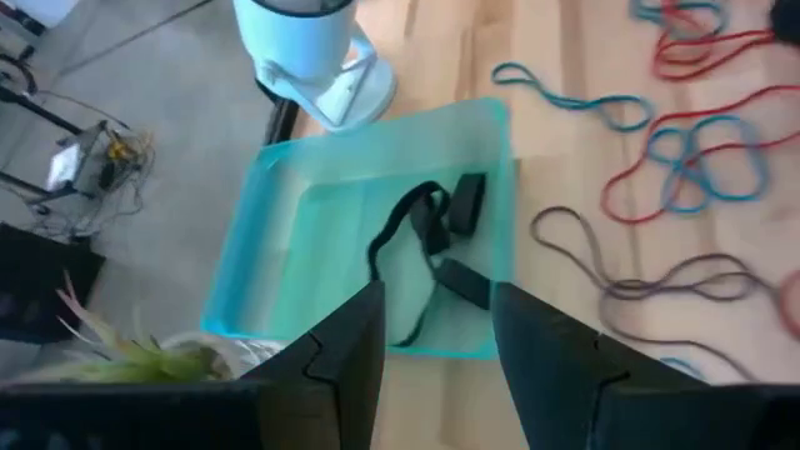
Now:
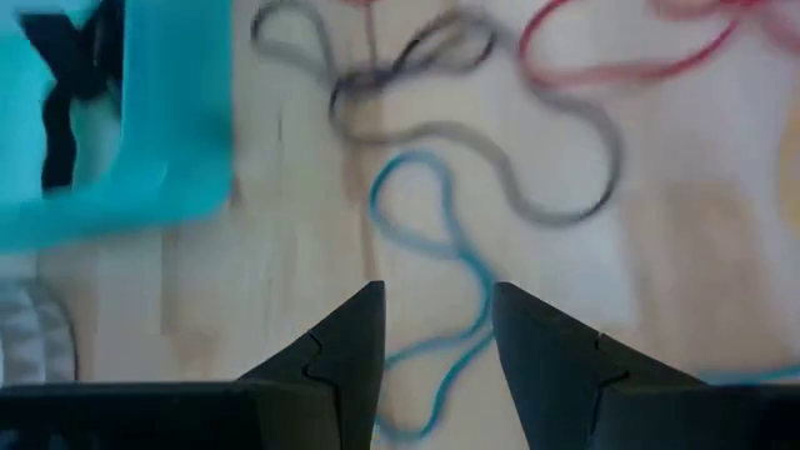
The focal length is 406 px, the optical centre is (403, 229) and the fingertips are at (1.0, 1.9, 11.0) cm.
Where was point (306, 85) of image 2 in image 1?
[579, 281]
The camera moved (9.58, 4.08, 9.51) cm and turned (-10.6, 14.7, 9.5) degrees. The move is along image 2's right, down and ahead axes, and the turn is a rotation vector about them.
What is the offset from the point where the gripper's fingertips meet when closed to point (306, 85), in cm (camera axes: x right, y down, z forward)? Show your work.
In image 1: (579, 281)
Lens distortion: small
With the camera's turn undone = (579, 281) rotated by (10.6, -14.7, -9.5) degrees = (465, 185)
Parallax in x = 465 - 306 = 159 px
Pixels from centre = 465 - 403 = 62 px
Depth = (focal length * move right - pixels from centre * move ahead) / parallax = (406 * 9.58 - 62 * 9.51) / 159 = (3889.48 - 589.62) / 159 = 3299.86 / 159 = 20.8 cm
Right of the camera = (x - centre x) * depth / focal length = (306 - 403) * 20.8 / 406 = -5.0 cm
Down from the camera = (y - centre y) * depth / focal length = (85 - 229) * 20.8 / 406 = -7.4 cm
Offset = (right, down, depth) - fingertips = (-5.0, -7.4, 20.8) - (1.0, 1.9, 11.0) = (-6.0, -9.3, 9.8) cm
If I closed now, would that point be between the fingertips? no
